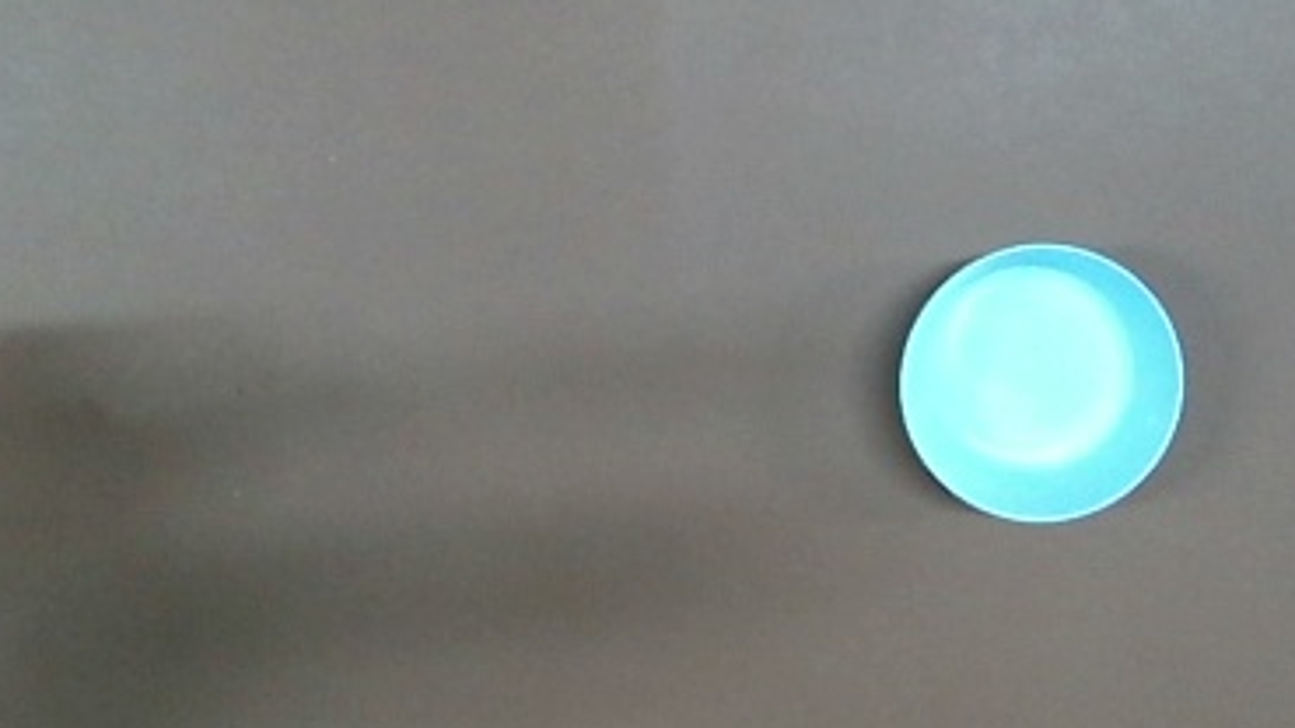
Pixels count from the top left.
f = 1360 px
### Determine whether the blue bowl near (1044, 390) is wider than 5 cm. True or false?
True.

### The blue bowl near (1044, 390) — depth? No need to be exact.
61 cm.

